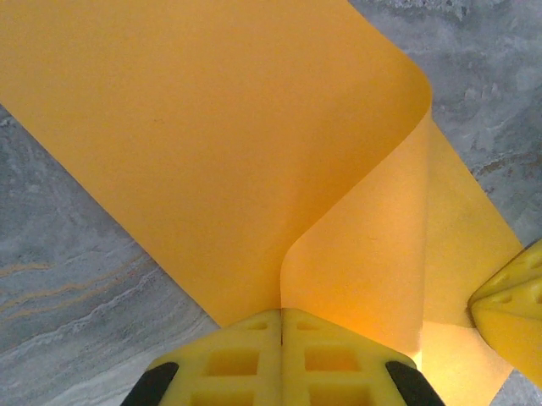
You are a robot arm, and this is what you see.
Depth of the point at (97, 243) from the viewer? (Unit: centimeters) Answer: 9 cm.
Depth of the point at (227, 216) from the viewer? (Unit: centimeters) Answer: 10 cm.
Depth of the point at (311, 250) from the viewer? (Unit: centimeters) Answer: 10 cm.
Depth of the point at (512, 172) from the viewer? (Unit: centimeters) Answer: 13 cm.
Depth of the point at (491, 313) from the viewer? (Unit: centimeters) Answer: 11 cm.
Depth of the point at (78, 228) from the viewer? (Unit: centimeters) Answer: 9 cm.
